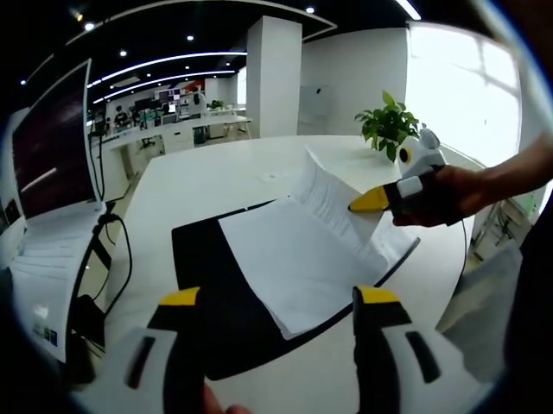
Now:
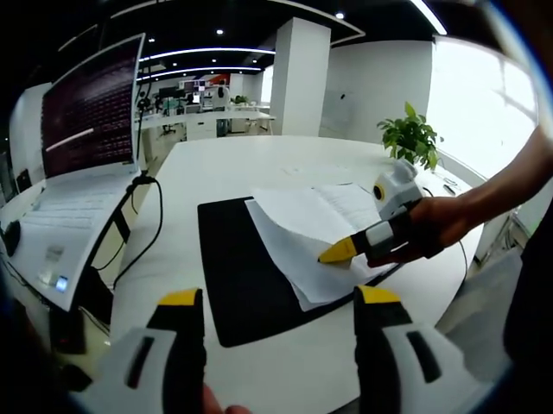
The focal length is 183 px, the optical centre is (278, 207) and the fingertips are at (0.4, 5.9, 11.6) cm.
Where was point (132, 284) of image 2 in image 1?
[117, 322]
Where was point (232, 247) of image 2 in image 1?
[208, 275]
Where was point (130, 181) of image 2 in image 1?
[96, 221]
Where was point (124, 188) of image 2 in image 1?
[91, 230]
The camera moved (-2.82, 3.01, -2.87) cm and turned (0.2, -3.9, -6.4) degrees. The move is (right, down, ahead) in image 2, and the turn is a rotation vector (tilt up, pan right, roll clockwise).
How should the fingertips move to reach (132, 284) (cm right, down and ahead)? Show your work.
In image 1: (117, 322)
Lens distortion: too large to triangulate
Estimated depth ≈ 20.3 cm
Right of the camera ≈ -23.6 cm
Down from the camera ≈ 12.4 cm
Offset = (right, down, depth) − fingertips = (-23.6, 12.4, 20.3) − (0.4, 5.9, 11.6) = (-24.0, 6.5, 8.7) cm
If I closed now, would that point be between the fingertips? no
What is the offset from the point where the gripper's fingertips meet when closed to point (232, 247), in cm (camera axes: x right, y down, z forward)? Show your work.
In image 1: (208, 275)
Lens distortion: too large to triangulate
Estimated depth ≈ 30.4 cm
Right of the camera ≈ -8.0 cm
Down from the camera ≈ 7.0 cm
Offset = (right, down, depth) − fingertips = (-8.0, 7.0, 30.4) − (0.4, 5.9, 11.6) = (-8.4, 1.1, 18.8) cm
If I closed now, would that point be between the fingertips? no
